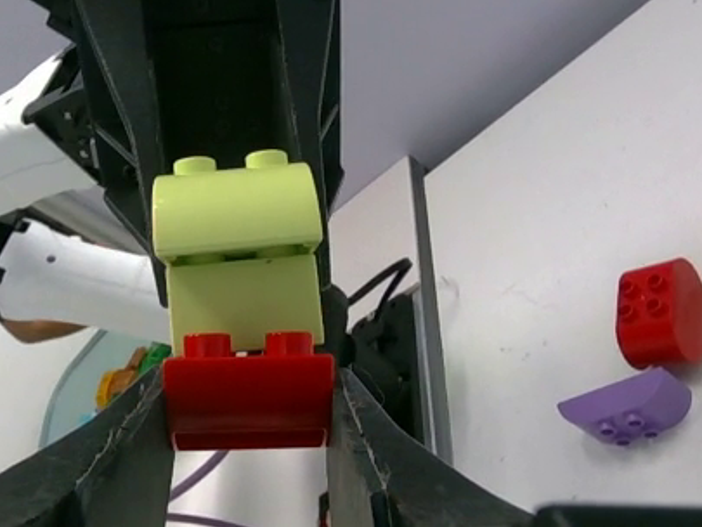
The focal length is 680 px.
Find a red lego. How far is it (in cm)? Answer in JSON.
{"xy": [663, 299], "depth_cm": 37.2}
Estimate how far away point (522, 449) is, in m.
0.44
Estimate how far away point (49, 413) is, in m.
1.08
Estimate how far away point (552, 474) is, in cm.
41.8
